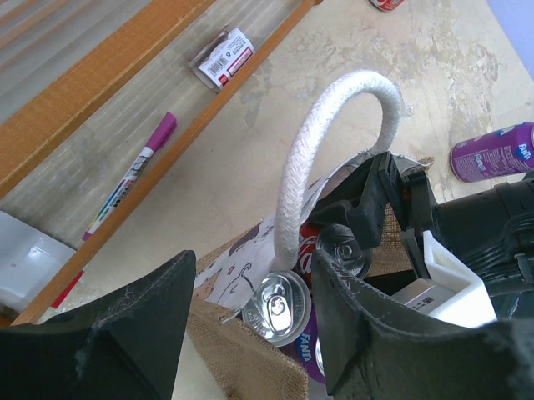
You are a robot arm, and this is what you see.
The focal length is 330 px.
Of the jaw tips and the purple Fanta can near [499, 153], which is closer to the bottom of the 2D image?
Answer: the jaw tips
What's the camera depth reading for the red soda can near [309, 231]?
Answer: 257 mm
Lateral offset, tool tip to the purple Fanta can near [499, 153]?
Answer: 314 mm to the right
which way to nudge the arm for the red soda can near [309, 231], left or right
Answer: right
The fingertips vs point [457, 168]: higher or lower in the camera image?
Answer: lower
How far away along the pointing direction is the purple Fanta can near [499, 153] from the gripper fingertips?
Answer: 253 mm
